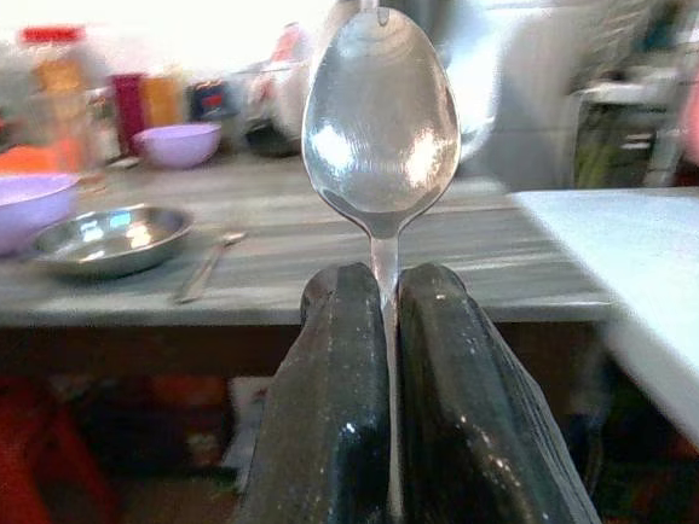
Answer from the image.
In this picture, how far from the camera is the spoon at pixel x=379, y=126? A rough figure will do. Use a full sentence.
The scene depth at the spoon at pixel x=379, y=126 is 5 inches.
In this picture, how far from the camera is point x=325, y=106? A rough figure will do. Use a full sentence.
The scene depth at point x=325, y=106 is 5 inches.
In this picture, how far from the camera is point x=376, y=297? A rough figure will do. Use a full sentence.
The scene depth at point x=376, y=297 is 3 inches.
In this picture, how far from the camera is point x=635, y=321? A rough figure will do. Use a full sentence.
The scene depth at point x=635, y=321 is 14 inches.
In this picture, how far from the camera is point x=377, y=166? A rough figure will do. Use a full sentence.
The scene depth at point x=377, y=166 is 5 inches.
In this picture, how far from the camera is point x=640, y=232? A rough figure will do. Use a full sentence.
The scene depth at point x=640, y=232 is 21 inches.
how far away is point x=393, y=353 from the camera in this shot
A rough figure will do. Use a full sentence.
Point x=393, y=353 sits 3 inches from the camera.
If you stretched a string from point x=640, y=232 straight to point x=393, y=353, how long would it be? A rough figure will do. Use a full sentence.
The distance from point x=640, y=232 to point x=393, y=353 is 21 inches.
